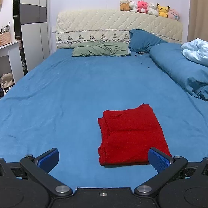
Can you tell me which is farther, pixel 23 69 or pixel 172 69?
pixel 23 69

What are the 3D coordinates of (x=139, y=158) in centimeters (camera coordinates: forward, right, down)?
(39.3, 10.9, 16.7)

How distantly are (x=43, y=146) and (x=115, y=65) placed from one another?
940 mm

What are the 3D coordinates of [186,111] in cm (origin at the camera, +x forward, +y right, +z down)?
(61.5, 42.5, 2.7)

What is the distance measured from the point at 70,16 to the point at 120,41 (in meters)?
0.804

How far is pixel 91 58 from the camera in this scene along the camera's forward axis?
137.1cm

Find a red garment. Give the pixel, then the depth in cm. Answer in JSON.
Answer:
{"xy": [131, 135], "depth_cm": 47.1}

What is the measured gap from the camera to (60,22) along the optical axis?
5.417 ft

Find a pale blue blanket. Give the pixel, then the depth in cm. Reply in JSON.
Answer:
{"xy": [207, 53], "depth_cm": 66.6}

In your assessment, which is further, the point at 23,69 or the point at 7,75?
the point at 23,69

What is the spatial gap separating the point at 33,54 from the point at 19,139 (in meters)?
1.391

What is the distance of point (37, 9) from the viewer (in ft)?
4.303

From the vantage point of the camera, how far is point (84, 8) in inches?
63.86

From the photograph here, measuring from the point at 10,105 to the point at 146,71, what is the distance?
101.5 cm

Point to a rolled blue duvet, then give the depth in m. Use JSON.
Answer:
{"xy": [196, 78], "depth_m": 0.693}

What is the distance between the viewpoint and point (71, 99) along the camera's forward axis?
68.9 cm

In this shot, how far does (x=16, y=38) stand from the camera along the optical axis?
3.524 feet

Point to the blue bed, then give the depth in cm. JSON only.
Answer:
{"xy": [67, 92], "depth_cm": 75.3}

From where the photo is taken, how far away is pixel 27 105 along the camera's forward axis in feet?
2.087

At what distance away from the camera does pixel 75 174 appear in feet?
1.159
